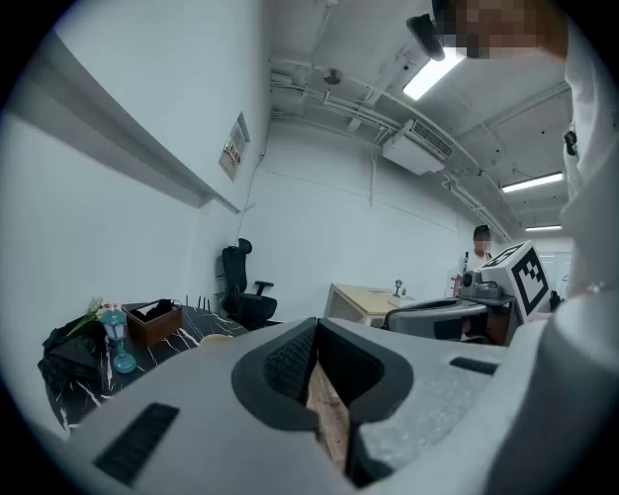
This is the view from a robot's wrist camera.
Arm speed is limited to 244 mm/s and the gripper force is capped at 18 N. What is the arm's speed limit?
244 mm/s
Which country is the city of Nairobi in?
Kenya
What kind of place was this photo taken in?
It is a white-walled indoor room, like an office or lab, with exposed pipes and strip lights on the ceiling.
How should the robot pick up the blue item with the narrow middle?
Grip it gently around its narrow middle and keep it upright, as it may be fragile.
the depth at the black office chair at (242,284) in feet?
5.6
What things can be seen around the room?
There is a swivel seat, a wooden desk, a brown box, a blue ornament-like item, a black bag, flowers, a wall-mounted air unit and people.
